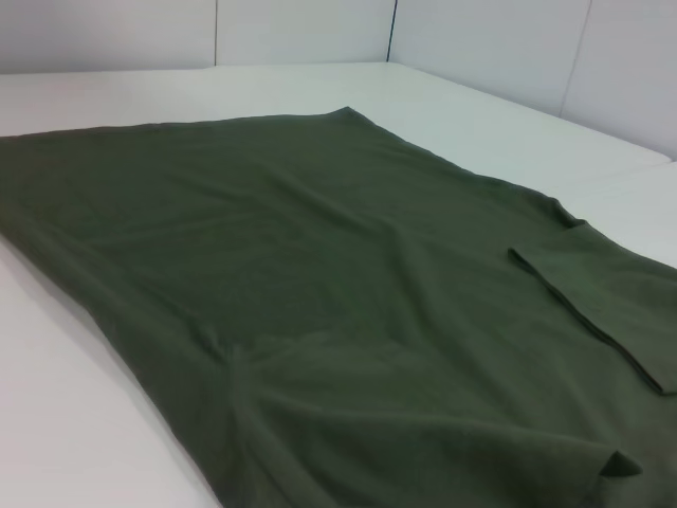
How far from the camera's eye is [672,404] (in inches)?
14.95

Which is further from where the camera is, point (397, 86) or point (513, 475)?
point (397, 86)

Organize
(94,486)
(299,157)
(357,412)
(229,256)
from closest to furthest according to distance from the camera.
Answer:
(94,486)
(357,412)
(229,256)
(299,157)

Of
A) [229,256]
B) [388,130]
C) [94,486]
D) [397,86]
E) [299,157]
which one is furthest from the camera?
[397,86]

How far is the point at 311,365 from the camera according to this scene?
1.219ft

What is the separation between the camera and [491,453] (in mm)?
308

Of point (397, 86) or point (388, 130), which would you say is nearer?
point (388, 130)

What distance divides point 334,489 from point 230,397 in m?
0.079

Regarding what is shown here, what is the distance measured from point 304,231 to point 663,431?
0.975ft

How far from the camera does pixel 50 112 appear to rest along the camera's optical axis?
73.2cm

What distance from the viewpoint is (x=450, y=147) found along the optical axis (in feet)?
2.658

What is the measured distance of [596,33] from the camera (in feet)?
3.143

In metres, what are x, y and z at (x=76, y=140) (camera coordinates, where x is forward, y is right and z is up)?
(0.662, -0.259, 0.121)

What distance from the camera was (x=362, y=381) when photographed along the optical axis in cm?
36.4

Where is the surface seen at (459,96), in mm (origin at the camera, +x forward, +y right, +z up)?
(1075, 213, 269)

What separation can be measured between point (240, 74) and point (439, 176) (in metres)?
0.453

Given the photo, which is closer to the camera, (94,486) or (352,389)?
(94,486)

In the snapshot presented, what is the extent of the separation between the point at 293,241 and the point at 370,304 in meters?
0.104

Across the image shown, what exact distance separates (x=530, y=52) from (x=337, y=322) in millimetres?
798

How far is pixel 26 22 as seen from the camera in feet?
2.794

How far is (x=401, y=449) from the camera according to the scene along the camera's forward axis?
31.2 cm

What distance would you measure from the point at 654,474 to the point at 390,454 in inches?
5.30

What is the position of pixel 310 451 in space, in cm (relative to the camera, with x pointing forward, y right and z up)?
(30.8, -1.0, -9.2)
